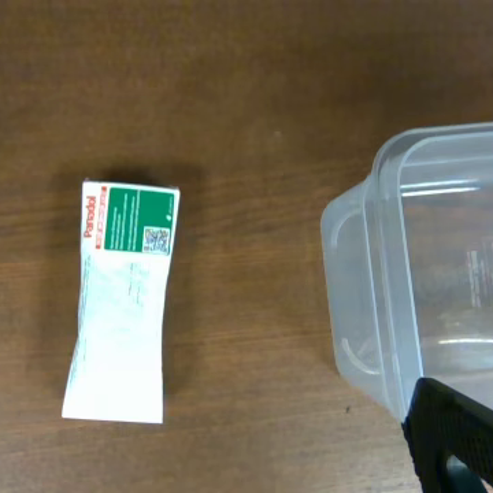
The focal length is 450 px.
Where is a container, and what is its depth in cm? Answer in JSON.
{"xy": [477, 234], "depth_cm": 27.5}
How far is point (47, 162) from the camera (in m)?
0.260
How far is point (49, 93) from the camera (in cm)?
26.4
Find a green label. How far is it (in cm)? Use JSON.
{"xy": [138, 207], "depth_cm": 23.2}
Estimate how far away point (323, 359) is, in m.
0.262
